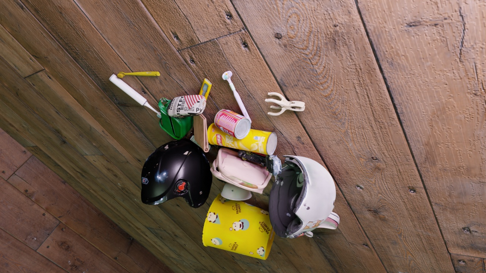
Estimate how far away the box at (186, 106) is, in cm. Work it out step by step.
Opposite edges: (167, 107), (206, 104)
True size ~ 11.6 cm
Size in the image = sqrt((206 - 167)**2 + (107 - 104)**2) = 39 px
Focal length ~ 350 px
Depth = focal length * true size / size in the image = 350 * 11.6 / 39 = 104.1 cm
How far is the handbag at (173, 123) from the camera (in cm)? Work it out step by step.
Opposite edges: (158, 102), (191, 128)
True size ~ 14.3 cm
Size in the image = sqrt((191 - 158)**2 + (128 - 102)**2) = 42 px
Depth = focal length * true size / size in the image = 350 * 14.3 / 42 = 119.2 cm
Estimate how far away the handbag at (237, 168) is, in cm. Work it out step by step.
Opposite edges: (214, 159), (267, 183)
True size ~ 18.1 cm
Size in the image = sqrt((267 - 214)**2 + (183 - 159)**2) = 58 px
Depth = focal length * true size / size in the image = 350 * 18.1 / 58 = 109.2 cm
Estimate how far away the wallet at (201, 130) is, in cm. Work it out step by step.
Opposite edges: (201, 113), (205, 152)
True size ~ 12.4 cm
Size in the image = sqrt((205 - 201)**2 + (152 - 113)**2) = 39 px
Depth = focal length * true size / size in the image = 350 * 12.4 / 39 = 111.3 cm
